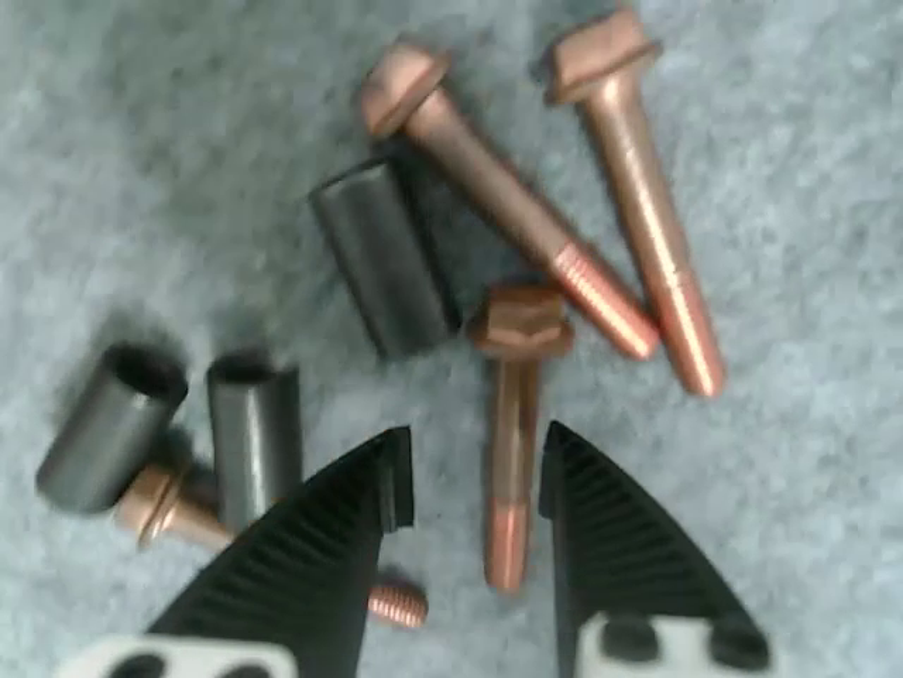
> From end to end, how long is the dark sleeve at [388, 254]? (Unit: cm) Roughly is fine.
3
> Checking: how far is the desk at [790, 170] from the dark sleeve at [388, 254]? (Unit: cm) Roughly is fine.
8
